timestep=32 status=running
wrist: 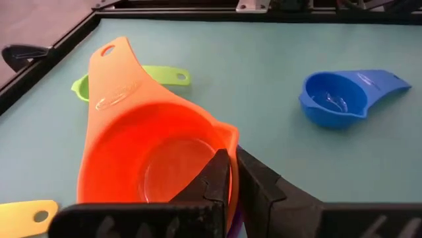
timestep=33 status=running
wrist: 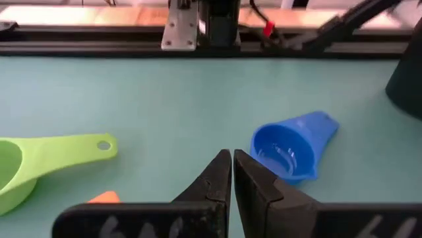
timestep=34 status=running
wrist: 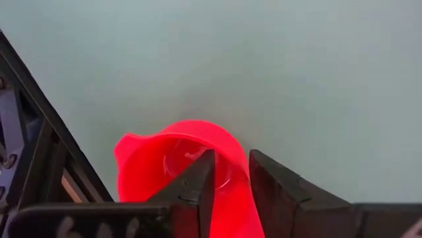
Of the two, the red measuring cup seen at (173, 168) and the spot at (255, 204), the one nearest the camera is the spot at (255, 204).
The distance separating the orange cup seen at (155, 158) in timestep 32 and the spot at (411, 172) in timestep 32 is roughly 20.7 cm.
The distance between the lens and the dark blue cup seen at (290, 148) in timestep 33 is 21.1 cm.
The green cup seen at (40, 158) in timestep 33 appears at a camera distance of 17.4 cm.
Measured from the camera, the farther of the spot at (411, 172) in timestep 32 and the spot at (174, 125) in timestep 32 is the spot at (411, 172) in timestep 32.
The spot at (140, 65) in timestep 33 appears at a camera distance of 30.5 cm.
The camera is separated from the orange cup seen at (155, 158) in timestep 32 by 13.0 cm.
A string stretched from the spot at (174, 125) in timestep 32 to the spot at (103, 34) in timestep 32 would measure 35.5 cm.
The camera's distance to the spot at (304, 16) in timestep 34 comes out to 12.5 cm.
